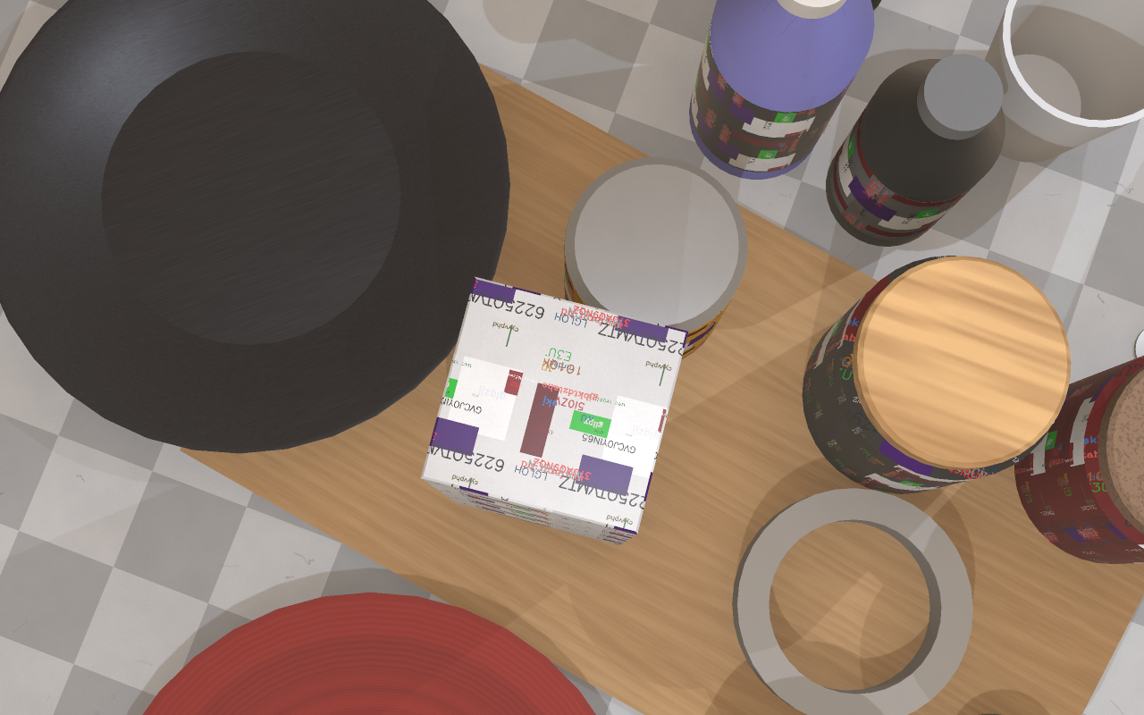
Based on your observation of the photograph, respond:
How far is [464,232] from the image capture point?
786 mm

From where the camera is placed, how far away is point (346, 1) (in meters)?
0.800

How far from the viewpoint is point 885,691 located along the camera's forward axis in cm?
75.2

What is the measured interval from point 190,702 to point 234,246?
207mm

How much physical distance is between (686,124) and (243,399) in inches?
9.55

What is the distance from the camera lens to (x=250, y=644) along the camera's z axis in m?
0.764

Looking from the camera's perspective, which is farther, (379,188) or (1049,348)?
(379,188)

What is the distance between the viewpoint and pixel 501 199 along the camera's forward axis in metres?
0.781

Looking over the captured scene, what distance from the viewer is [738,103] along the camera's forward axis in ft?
2.302

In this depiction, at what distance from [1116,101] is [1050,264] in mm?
83

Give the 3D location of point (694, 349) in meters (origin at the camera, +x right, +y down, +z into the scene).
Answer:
(0.056, -0.004, 0.777)

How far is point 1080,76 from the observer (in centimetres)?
80.4

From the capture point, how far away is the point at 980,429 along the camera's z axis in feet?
2.147

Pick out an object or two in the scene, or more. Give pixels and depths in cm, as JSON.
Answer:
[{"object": "box", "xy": [553, 411], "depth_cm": 59.3}, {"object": "can", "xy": [657, 246], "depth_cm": 68.9}]

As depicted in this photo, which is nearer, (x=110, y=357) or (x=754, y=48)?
(x=754, y=48)

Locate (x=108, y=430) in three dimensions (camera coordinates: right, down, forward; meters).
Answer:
(-0.213, 0.034, 0.792)

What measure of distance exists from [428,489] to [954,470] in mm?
245
